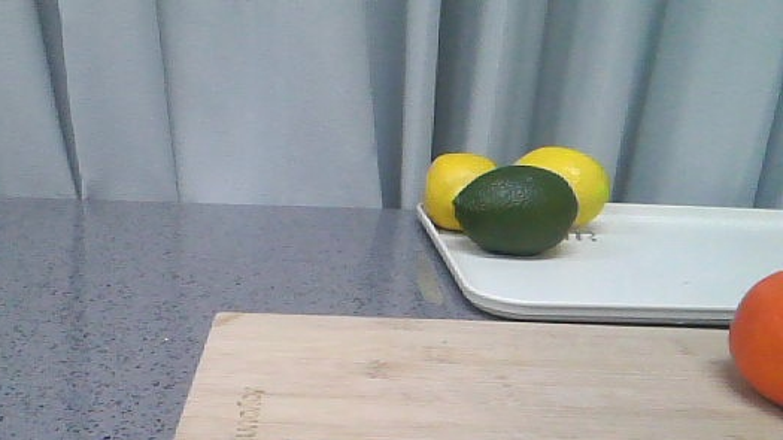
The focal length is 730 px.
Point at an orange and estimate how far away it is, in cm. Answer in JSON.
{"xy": [761, 336], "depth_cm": 29.9}
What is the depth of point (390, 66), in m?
0.653
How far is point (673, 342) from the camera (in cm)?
36.8
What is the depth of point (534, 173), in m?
0.521
